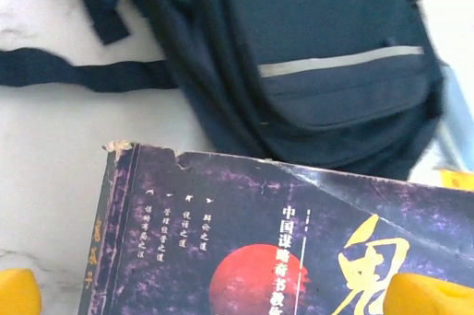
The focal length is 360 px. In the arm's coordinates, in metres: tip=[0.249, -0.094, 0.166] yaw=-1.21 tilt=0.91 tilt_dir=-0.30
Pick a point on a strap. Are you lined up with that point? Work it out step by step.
Strap: at (25, 64)
Where the gripper would land, going straight down: (121, 271)
Gap right in the picture: about -0.025 m
Gap up in the picture: about 0.117 m
Picture right, in the arm's axes = (cos(yaw), sin(yaw)) = (cos(-1.21), sin(-1.21)) = (0.353, -0.936)
Picture up, in the arm's axes = (-sin(yaw), cos(yaw)) = (0.936, 0.353)
Move = gap right * picture right + gap up * picture up = -0.025 * (0.353, -0.936) + 0.117 * (0.936, 0.353) = (0.101, 0.065) m
Target = tip + move = (0.249, -0.094) + (0.101, 0.065) = (0.350, -0.029) m
Distance to move = sqrt(0.101^2 + 0.065^2) = 0.120 m
Lined up (within 0.02 m)? 0.120 >= 0.02, so no
